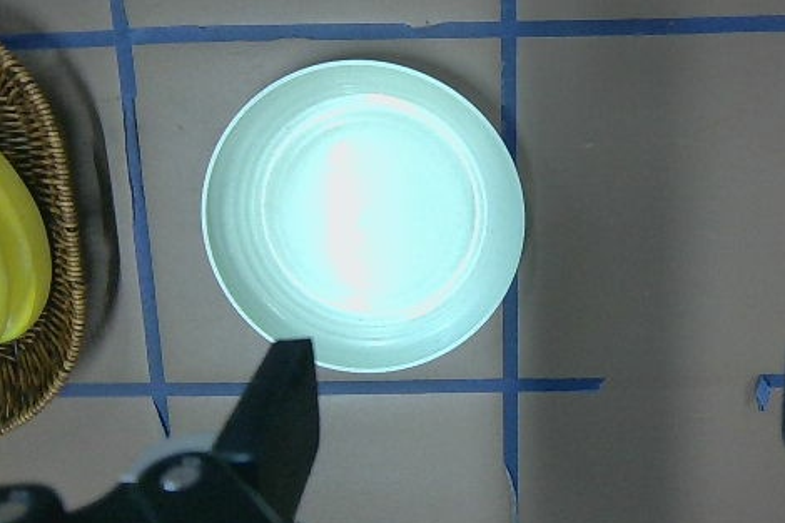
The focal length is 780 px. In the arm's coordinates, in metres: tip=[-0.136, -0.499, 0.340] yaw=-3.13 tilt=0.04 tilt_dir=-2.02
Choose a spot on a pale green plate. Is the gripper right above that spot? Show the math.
Pale green plate: at (363, 198)
Going straight down, the gripper lands at: (514, 139)
Error right in the image ≈ -0.095 m
Error up in the image ≈ -0.034 m
Image right, in the arm's axes = (cos(yaw), sin(yaw)) = (cos(-3.13), sin(-3.13)) = (-1.000, -0.012)
Image up, in the arm's axes = (-sin(yaw), cos(yaw)) = (0.012, -1.000)
Move = error right × image right + error up × image up = -0.095 × (-1.000, -0.012) + (-0.034) × (0.012, -1.000) = (0.095, 0.035) m
Target = tip + move = (-0.136, -0.499) + (0.095, 0.035) = (-0.041, -0.464) m
Length of the move = √(0.095² + 0.035²) = 0.101 m
Lined up (within 0.02 m)? 0.101 ≥ 0.02, so no
